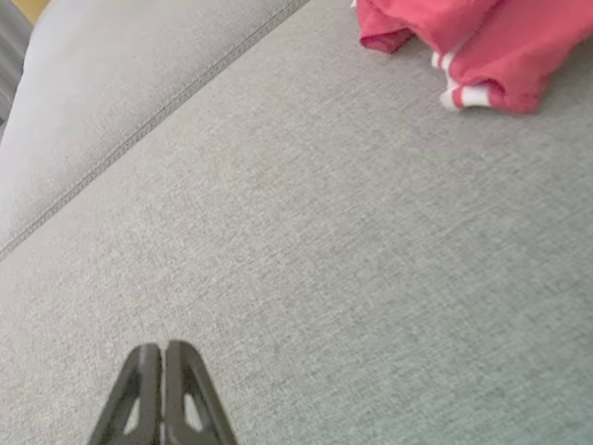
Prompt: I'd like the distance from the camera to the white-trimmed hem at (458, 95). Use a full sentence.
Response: The scene depth at the white-trimmed hem at (458, 95) is 22.4 centimetres.

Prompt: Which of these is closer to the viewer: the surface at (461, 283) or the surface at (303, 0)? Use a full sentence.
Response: In this photo, of the surface at (461, 283) and the surface at (303, 0), the one closer to the camera is the surface at (461, 283).

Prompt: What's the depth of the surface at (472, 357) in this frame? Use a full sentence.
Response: The surface at (472, 357) lies at roughly 15.9 centimetres from the camera.

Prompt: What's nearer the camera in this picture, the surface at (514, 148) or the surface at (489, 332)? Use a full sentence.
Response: In the comparison between the surface at (514, 148) and the surface at (489, 332), the closer to the camera is the surface at (489, 332).

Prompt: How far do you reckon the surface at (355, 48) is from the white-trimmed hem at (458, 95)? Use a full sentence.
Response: Measured in 3D, the distance from the surface at (355, 48) to the white-trimmed hem at (458, 95) is 9.9 centimetres.

